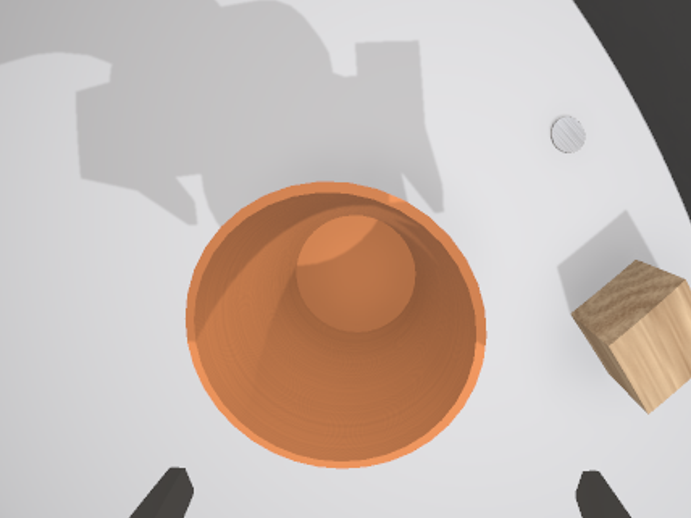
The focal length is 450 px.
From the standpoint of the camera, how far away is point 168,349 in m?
0.239

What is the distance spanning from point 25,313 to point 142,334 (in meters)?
0.100

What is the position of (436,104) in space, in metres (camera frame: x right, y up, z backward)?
(0.042, 0.074, -0.200)

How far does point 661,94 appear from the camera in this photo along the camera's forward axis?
0.583m

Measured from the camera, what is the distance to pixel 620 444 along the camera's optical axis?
8.70 inches

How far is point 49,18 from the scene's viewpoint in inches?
8.32

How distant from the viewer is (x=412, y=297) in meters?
0.211

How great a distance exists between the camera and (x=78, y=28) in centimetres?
21.1

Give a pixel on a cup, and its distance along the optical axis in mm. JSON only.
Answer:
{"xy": [336, 325], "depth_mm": 221}

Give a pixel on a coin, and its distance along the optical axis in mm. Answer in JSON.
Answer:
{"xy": [567, 134], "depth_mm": 193}

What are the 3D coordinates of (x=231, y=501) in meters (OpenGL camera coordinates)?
(-0.077, -0.154, -0.255)

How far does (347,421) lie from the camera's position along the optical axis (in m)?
0.155

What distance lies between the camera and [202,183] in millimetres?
219

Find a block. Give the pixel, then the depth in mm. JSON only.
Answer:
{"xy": [646, 333], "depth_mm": 161}
